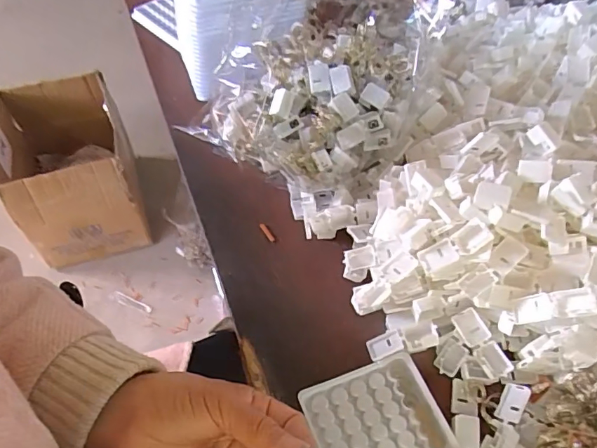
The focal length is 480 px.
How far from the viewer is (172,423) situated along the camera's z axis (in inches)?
10.32

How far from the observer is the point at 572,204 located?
34.7 centimetres

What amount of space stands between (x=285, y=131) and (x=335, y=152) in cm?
5.1

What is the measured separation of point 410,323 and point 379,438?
9.4cm

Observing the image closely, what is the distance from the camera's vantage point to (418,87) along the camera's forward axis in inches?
17.58

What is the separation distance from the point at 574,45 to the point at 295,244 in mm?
333

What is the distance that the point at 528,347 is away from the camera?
0.348 metres

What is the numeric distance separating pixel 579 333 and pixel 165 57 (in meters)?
0.577

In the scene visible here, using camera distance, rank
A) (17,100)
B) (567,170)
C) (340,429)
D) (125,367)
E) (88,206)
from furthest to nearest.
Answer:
(17,100)
(88,206)
(567,170)
(340,429)
(125,367)

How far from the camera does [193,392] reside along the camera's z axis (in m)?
0.268

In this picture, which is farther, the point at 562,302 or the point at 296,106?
the point at 296,106

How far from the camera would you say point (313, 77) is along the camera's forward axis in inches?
18.29

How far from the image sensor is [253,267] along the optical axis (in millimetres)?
429

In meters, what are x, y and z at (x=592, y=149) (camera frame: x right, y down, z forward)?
(0.243, -0.060, 0.397)

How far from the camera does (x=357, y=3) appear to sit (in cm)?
48.5

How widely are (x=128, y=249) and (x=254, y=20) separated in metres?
0.899

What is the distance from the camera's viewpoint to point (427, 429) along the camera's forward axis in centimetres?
33.7

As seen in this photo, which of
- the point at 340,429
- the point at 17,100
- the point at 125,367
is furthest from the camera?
the point at 17,100

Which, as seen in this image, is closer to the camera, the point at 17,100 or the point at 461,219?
the point at 461,219

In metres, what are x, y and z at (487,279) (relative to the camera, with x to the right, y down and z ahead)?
(0.144, 0.043, 0.359)

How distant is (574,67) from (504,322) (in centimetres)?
27.1

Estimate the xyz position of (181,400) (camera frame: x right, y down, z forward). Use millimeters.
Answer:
(-67, 101, 266)

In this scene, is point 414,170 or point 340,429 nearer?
point 340,429
